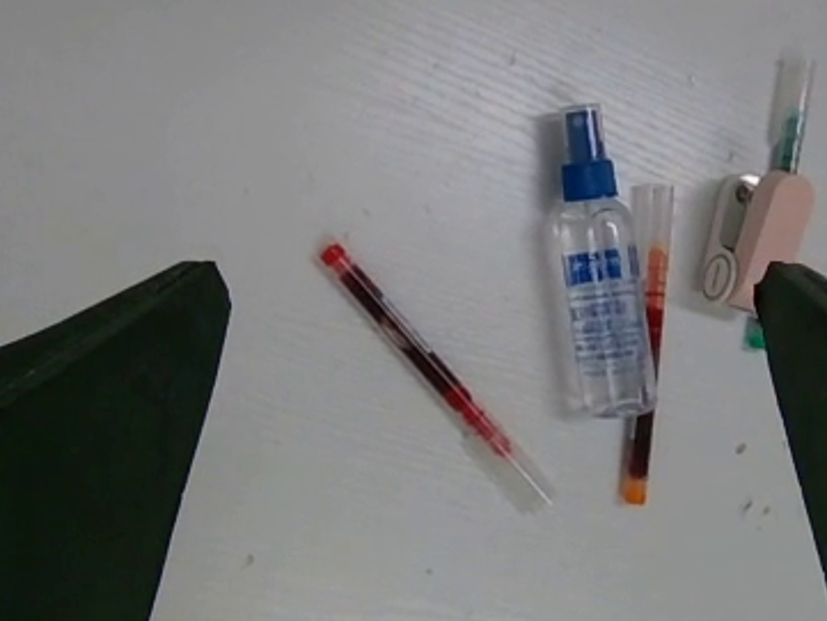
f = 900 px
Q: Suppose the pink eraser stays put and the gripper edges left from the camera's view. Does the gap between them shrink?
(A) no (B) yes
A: (A)
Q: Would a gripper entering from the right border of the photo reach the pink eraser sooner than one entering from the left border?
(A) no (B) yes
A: (B)
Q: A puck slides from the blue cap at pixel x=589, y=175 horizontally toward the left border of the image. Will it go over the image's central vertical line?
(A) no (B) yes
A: (B)
